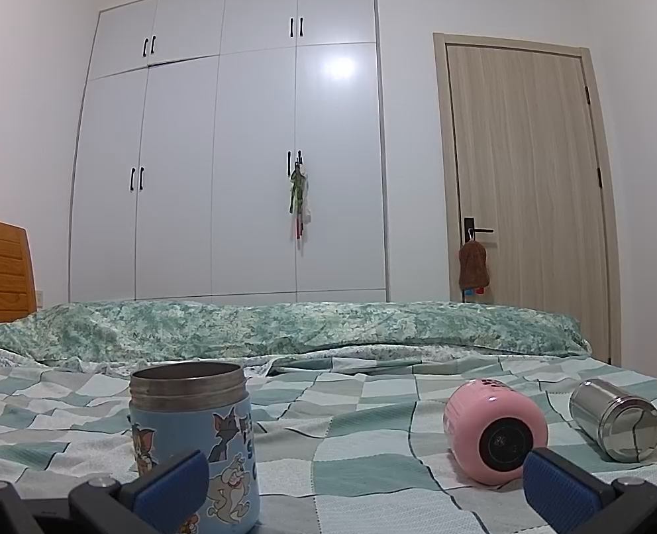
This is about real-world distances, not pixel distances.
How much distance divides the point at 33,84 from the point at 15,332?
157.9cm

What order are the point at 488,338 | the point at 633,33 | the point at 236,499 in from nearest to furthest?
1. the point at 236,499
2. the point at 488,338
3. the point at 633,33

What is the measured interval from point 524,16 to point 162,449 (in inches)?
117.88

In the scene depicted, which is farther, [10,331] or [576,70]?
[576,70]

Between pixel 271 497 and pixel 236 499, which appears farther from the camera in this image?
pixel 271 497

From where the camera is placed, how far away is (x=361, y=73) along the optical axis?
8.235 feet

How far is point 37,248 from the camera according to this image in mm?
2247

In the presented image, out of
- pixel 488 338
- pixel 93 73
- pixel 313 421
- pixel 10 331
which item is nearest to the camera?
pixel 313 421

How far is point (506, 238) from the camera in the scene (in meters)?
2.354

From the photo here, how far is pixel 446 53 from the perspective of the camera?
8.160ft

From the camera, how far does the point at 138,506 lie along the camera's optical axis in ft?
0.323

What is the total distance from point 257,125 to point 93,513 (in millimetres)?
2590

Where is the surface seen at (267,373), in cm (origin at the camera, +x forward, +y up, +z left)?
(108.7, -23.6, 13.9)

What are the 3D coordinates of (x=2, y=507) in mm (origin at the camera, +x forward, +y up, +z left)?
(74, -44, 66)

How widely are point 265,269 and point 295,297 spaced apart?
203 millimetres

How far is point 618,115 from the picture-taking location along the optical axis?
226.3 centimetres

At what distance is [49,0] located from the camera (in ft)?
7.105

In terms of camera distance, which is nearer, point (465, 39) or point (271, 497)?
point (271, 497)

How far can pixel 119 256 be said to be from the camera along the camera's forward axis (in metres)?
2.516

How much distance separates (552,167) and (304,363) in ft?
6.250

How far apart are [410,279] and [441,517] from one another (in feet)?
6.888

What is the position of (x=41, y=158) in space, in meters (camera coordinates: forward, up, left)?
(2.276, 0.615, 1.524)

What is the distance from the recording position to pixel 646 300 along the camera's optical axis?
2064mm
